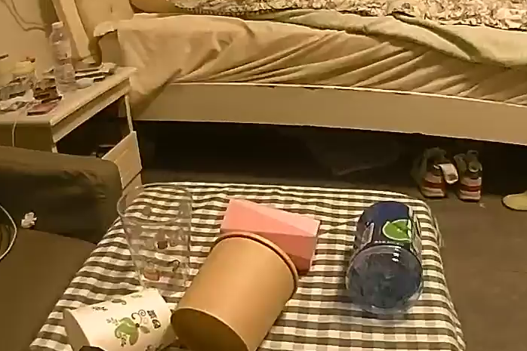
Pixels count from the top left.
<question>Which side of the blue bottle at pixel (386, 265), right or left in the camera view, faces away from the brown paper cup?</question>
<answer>right</answer>
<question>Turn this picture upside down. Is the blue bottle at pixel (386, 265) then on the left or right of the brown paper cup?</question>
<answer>left</answer>
